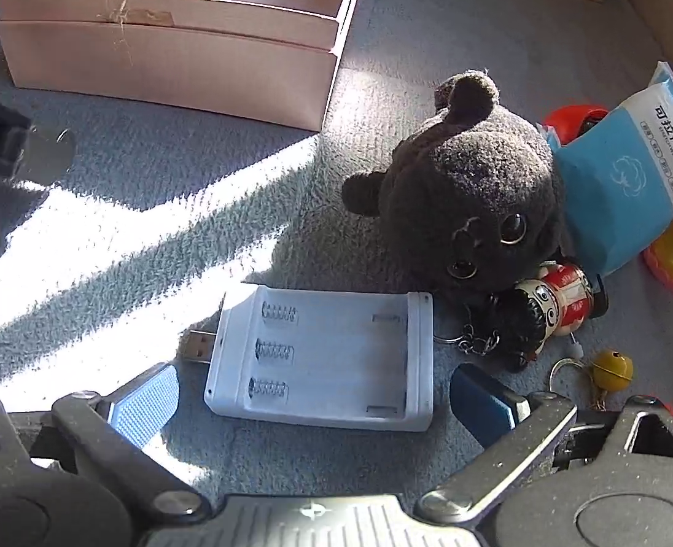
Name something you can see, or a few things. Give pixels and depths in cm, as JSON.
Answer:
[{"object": "small figure keychain", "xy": [559, 299], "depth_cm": 16.9}, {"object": "yellow bell", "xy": [612, 369], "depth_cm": 16.6}, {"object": "dark plush toy", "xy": [472, 194], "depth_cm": 13.0}, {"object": "box", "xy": [164, 59], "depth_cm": 20.1}, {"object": "blue wipes packet", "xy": [638, 169], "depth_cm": 17.3}, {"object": "white battery holder", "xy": [324, 354], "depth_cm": 15.7}]

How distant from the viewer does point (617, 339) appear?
19.3 cm

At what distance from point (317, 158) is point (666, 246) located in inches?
8.15

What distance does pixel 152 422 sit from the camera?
0.342ft

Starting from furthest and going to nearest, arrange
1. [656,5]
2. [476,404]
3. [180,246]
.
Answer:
[656,5], [180,246], [476,404]

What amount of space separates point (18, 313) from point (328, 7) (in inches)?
11.62

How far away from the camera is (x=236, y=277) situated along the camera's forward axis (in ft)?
0.602

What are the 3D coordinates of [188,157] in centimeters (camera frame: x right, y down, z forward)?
(-7.2, -5.6, 21.1)

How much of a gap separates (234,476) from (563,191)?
149mm

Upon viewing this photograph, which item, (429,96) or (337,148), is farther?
(429,96)

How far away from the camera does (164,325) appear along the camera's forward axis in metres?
0.168

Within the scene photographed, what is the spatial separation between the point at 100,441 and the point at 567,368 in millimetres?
179

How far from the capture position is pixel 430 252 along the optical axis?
0.477ft

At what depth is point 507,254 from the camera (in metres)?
0.140

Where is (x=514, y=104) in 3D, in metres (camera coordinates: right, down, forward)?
(0.121, -0.112, 0.279)

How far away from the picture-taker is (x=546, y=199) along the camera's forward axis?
13.5 centimetres

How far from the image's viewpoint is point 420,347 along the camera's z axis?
0.153m

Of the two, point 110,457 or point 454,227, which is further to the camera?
point 454,227
